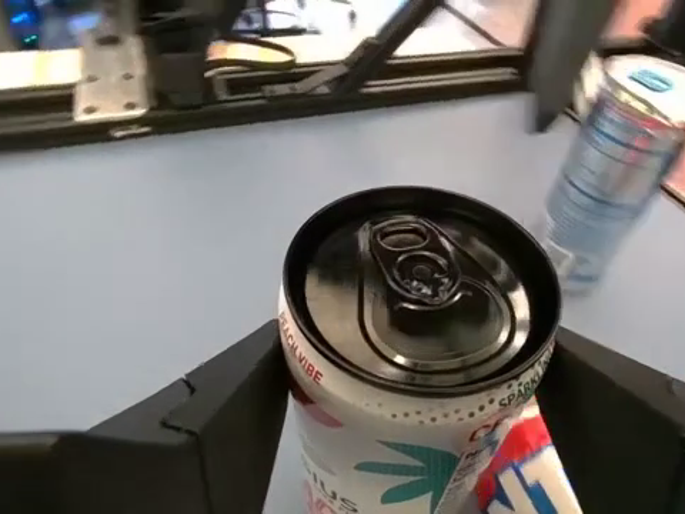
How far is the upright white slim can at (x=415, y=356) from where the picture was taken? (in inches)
3.1 in
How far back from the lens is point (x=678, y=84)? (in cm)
21.1 cm
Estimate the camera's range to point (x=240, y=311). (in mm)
297 mm
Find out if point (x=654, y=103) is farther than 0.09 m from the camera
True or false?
True
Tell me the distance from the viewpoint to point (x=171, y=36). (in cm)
36.0 cm
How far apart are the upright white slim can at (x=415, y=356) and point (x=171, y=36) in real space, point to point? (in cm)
36.5 cm
